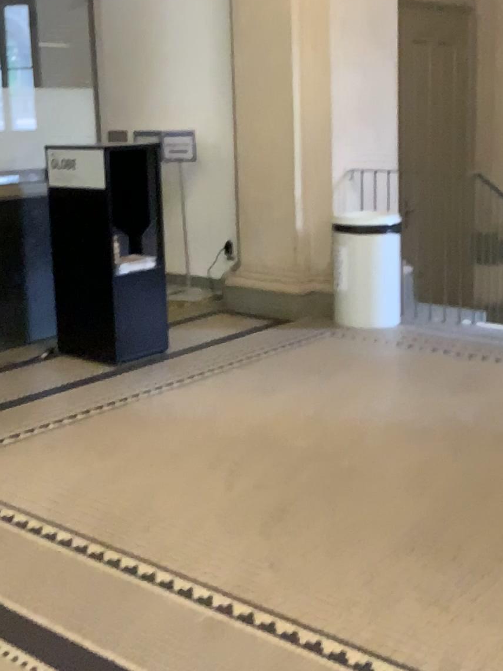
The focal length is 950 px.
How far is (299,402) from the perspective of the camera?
4.64 m

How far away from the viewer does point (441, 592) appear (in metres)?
2.85

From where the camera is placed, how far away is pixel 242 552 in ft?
10.4

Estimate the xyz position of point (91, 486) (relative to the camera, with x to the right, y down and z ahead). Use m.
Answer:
(-0.61, 0.58, 3.73)

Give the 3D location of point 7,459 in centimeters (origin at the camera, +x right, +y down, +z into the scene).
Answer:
(-101, 51, 403)

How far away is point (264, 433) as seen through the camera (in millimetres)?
4244

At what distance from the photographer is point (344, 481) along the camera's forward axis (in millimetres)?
3696

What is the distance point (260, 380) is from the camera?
16.4 ft

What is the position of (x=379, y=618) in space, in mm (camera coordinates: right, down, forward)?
(360, 792, 2733)

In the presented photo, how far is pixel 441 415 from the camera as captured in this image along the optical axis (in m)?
4.40

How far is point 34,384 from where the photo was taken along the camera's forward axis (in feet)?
16.6

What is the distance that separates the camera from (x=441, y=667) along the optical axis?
8.17 feet
